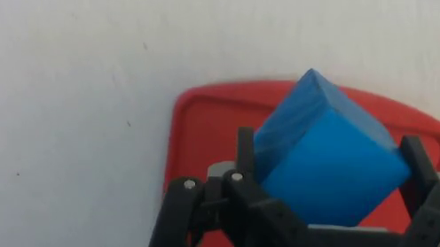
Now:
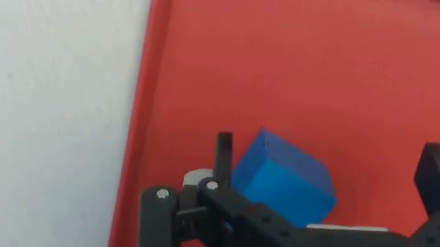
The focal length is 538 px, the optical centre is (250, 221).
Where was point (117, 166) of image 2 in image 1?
[147, 235]
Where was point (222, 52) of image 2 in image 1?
[206, 164]
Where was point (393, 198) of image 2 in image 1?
hidden
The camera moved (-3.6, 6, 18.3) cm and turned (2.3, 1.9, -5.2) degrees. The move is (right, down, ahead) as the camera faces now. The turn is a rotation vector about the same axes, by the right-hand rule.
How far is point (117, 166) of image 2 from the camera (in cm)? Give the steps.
Match in image 1: (147, 235)
Lens distortion: small
Without the rotation = (147, 235) rotated by (-2.3, -1.9, 5.2) degrees = (126, 246)
Parallax in y = 246 − 166 = 80 px
Pixels from centre = 246 − 221 = 25 px
Depth = (focal length × move down − pixels from centre × move ahead) / parallax = (538 × 6 − 25 × 18.3) / 80 = (3228 − 457.5) / 80 = 2770.5 / 80 = 34.6 cm
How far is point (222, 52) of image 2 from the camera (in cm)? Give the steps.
Match in image 1: (206, 164)
Lens distortion: small
Without the rotation = (206, 164) rotated by (-2.3, -1.9, 5.2) degrees = (193, 181)
Parallax in y = 181 − 52 = 129 px
Pixels from centre = 181 − 221 = -40 px
Depth = (focal length × move down − pixels from centre × move ahead) / parallax = (538 × 6 − (-40) × 18.3) / 129 = (3228 − (-732)) / 129 = 3960 / 129 = 30.7 cm
